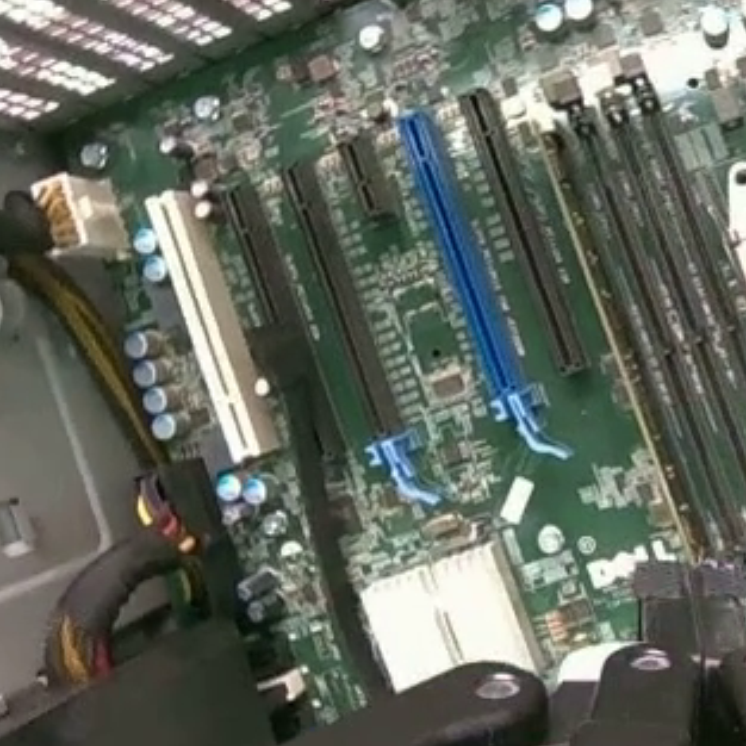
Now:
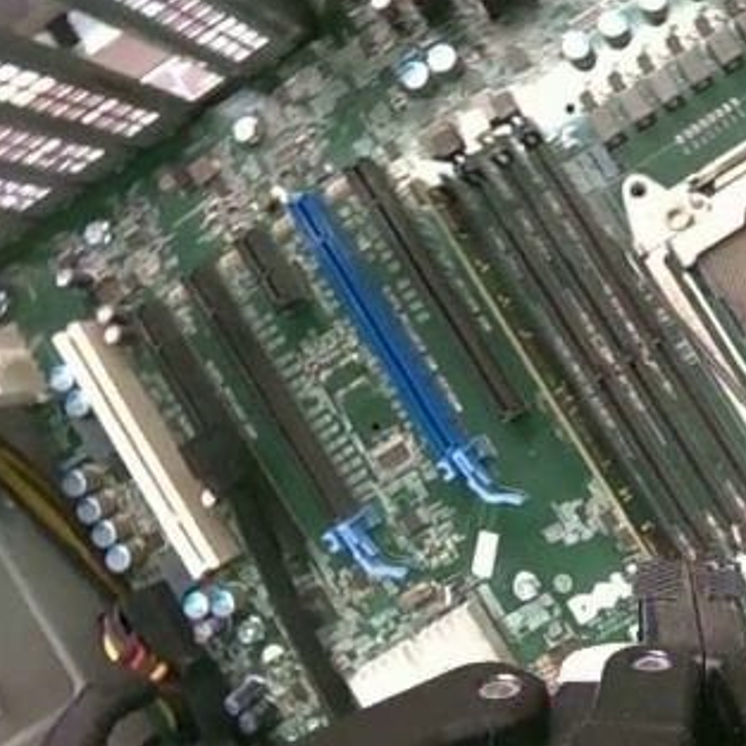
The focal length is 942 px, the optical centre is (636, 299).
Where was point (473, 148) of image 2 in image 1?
[590, 102]
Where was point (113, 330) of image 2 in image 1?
[204, 205]
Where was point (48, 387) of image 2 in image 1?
[130, 247]
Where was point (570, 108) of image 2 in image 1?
[693, 82]
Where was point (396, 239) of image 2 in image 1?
[497, 175]
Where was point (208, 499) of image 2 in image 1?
[262, 388]
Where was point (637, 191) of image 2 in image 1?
[742, 178]
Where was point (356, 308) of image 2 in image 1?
[443, 234]
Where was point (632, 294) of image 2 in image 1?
[716, 277]
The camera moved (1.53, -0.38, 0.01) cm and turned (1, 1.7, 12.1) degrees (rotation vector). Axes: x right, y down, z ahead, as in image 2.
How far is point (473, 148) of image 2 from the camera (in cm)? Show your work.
Same point in image 1: (590, 102)
Lens distortion: small
Corrected for the turn = (590, 102) rotated by (-1, -1.7, -12.1) degrees = (524, 135)
Shift in x = 524 - 473 = 51 px
Pixels from centre = 524 - 636 = -112 px
Depth = (focal length · move right - pixels from centre · move ahead) / shift = (942 · 1.53 - (-112) · 0.01) / 51 = (1441.26 - (-1.12)) / 51 = 1442.38 / 51 = 28.3 cm
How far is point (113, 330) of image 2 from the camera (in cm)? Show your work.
Same point in image 1: (204, 205)
Lens distortion: small
Corrected for the turn = (204, 205) rotated by (-1, -1.7, -12.1) degrees = (162, 317)
Shift in x = 162 - 113 = 49 px
Pixels from centre = 162 - 636 = -474 px
Depth = (focal length · move right - pixels from centre · move ahead) / shift = (942 · 1.53 - (-474) · 0.01) / 49 = (1441.26 - (-4.74)) / 49 = 1446 / 49 = 29.5 cm
